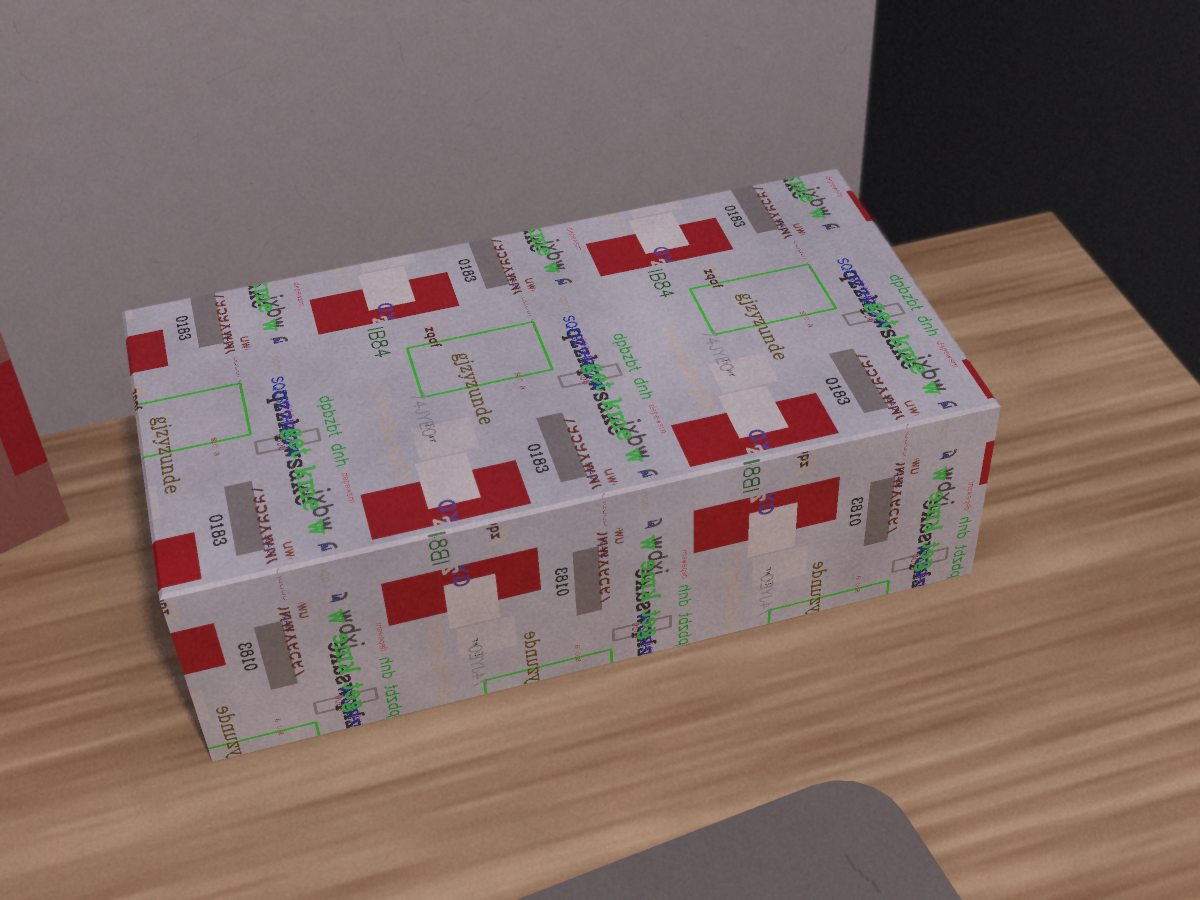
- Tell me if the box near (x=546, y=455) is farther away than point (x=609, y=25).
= Nope
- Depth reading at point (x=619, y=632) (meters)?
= 0.384
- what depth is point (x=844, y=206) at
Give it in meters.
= 0.422
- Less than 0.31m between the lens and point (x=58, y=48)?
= Nope
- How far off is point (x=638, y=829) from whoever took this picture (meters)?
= 0.359
